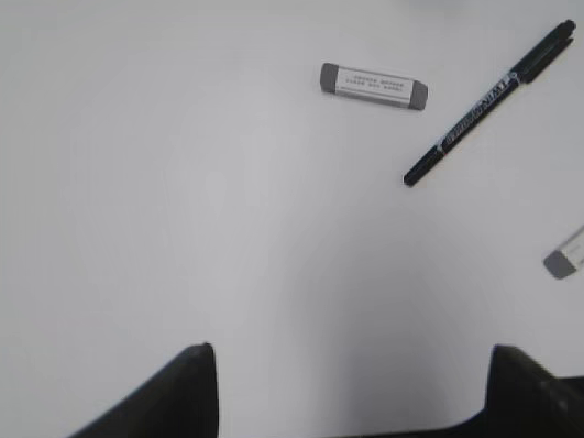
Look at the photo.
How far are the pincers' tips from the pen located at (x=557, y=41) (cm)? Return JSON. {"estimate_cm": 28.6}
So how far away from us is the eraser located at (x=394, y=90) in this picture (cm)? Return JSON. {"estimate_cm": 32.3}
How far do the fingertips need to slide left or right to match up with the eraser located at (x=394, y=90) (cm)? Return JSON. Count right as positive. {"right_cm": 2.9}
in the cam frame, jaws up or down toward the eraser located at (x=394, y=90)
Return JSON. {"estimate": "up"}
